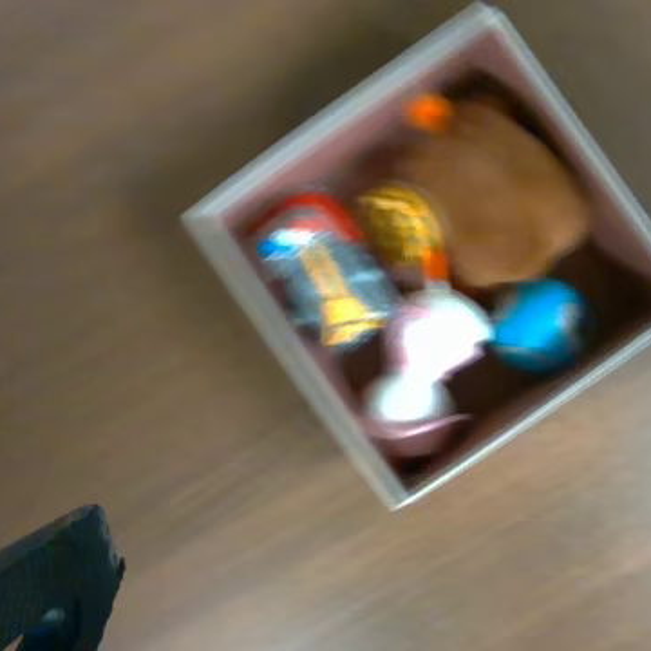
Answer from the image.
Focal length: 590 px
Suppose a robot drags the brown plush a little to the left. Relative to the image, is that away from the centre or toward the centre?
toward the centre

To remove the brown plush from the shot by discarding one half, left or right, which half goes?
right

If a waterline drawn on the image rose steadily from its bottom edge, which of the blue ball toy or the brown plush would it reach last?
the brown plush

